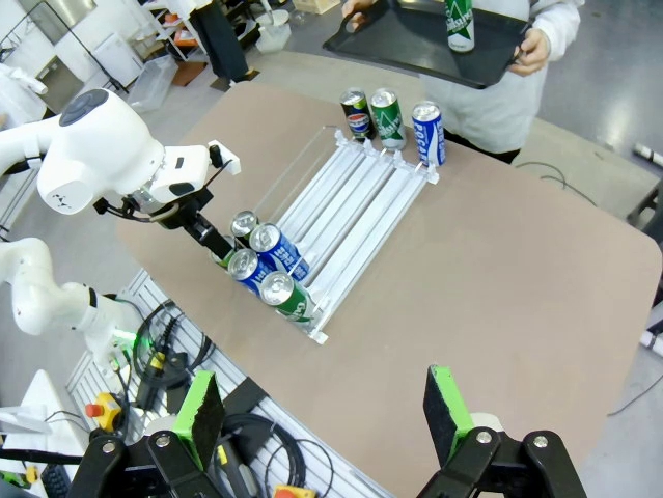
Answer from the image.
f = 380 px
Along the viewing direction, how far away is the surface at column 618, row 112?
160.5 centimeters
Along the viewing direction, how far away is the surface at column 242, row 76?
253.6 centimeters
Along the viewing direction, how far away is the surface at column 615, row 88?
168.0 centimeters
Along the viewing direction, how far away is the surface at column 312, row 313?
60.5 centimeters
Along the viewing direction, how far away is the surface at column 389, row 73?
223.0 centimeters
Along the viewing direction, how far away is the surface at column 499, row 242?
60.6 centimeters
